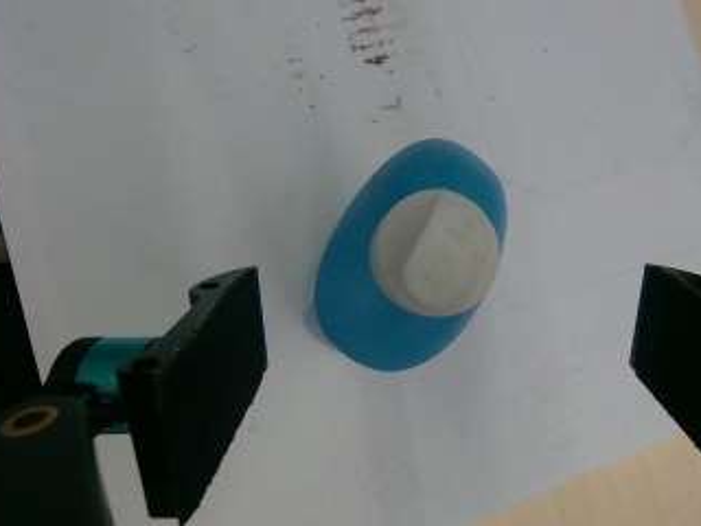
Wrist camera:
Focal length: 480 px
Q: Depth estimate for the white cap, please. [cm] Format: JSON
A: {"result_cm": 10.9}
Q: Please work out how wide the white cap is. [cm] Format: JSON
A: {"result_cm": 3.1}
